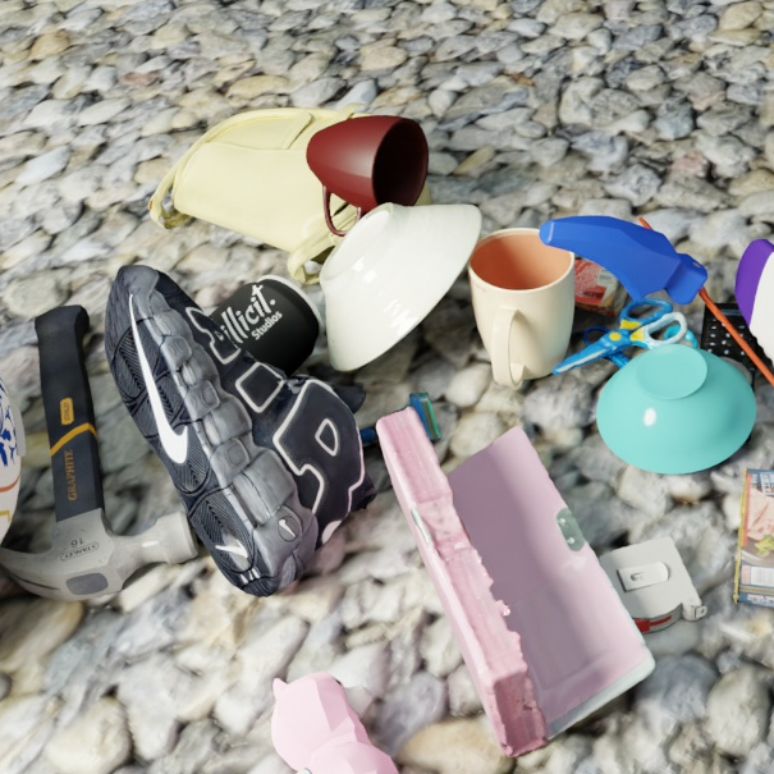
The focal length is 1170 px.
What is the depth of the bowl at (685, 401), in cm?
88.5
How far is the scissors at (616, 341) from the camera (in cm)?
95.5
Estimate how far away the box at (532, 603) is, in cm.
77.2
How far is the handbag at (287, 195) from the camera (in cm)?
111.6
